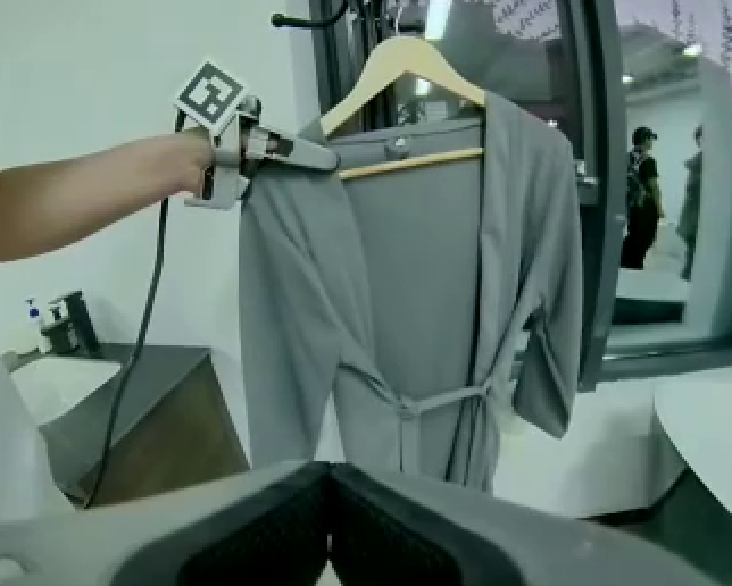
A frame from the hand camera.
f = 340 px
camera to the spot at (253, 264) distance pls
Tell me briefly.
Estimated at 394mm.
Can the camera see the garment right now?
Yes
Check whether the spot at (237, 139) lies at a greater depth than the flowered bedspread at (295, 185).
I can't answer that: there isn't a flowered bedspread in the photo.
